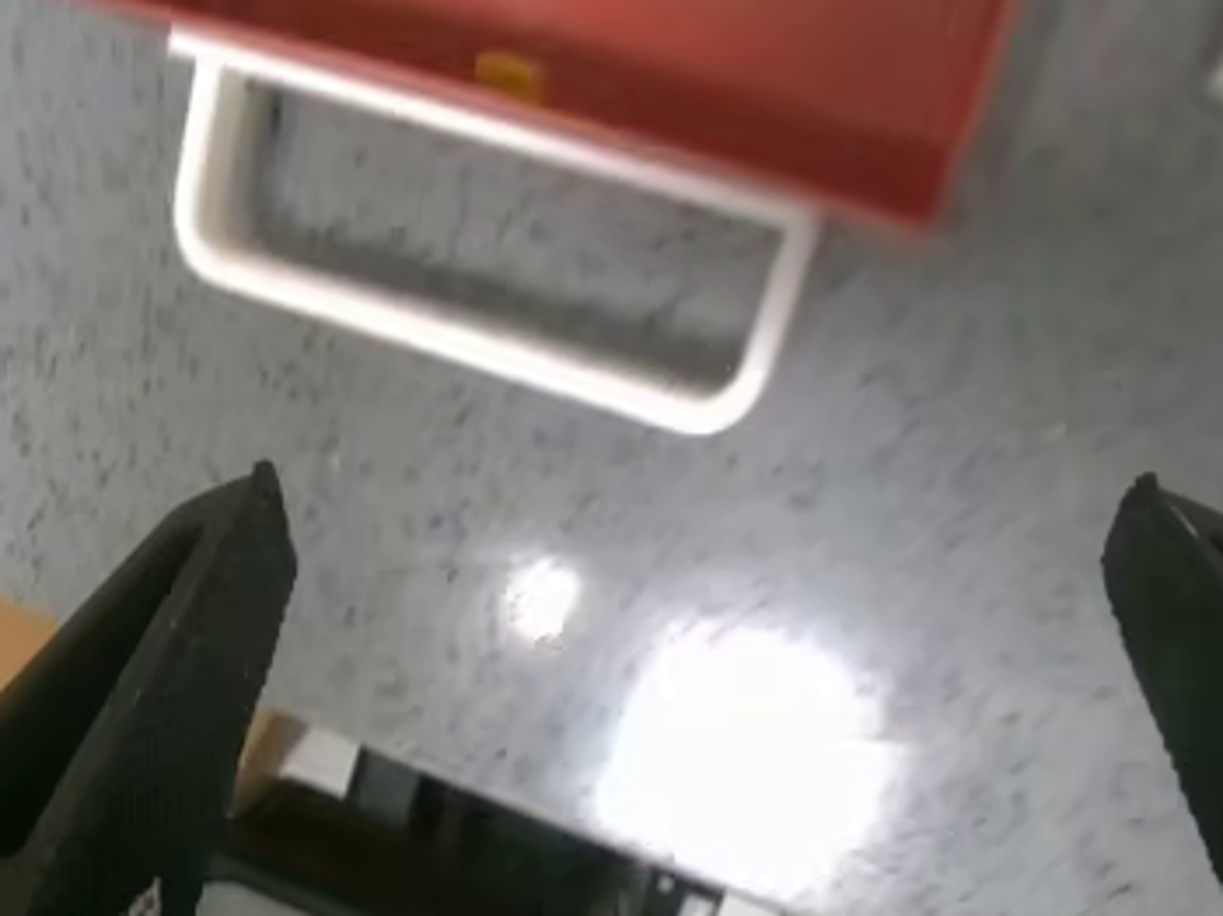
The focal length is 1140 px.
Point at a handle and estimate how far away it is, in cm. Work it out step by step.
Position in the image: (630, 389)
Opposite edges: (178, 158), (787, 330)
Size in the image = √((787 − 178)² + (330 − 158)²) = 633 px
Actual size ≈ 14.9 cm
Distance from the camera = focal length × actual size ÷ size in the image = 1140 × 14.9 ÷ 633 = 26.8 cm
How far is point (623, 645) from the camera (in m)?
0.304
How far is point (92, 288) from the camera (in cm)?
31.4
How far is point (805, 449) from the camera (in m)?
0.286
